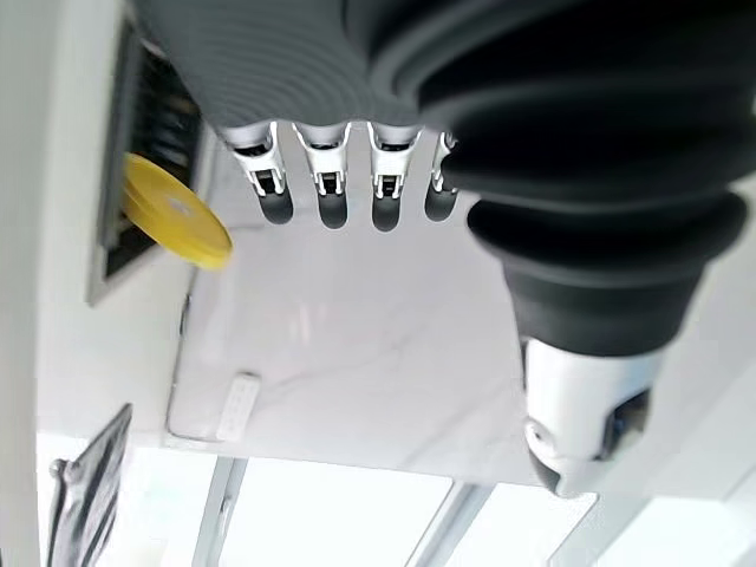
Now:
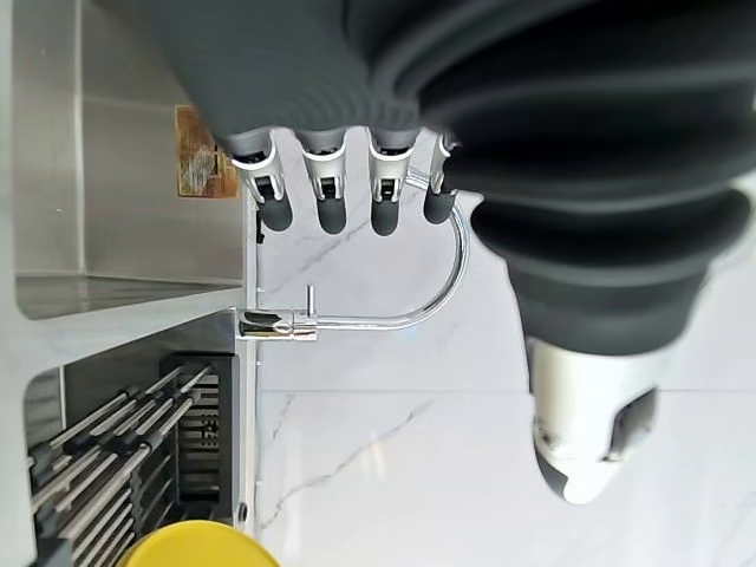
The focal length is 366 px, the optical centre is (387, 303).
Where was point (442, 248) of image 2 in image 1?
hidden
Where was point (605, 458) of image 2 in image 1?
on the gripper
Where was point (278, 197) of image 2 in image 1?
on the gripper
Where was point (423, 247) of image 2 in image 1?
hidden
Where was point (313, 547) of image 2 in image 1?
[249, 281]
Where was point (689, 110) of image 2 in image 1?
on the gripper
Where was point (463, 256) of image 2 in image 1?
hidden
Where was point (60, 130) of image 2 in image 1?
out of view
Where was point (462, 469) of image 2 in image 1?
[372, 259]
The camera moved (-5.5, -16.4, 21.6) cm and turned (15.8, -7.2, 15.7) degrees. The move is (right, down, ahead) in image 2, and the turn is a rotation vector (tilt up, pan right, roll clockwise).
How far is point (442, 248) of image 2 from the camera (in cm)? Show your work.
Match in image 1: hidden, so can't triangulate
Depth ≈ 62.0 cm
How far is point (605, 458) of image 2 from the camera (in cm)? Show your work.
Match in image 1: it moves with the camera, so can't triangulate
Depth ≈ 13.4 cm
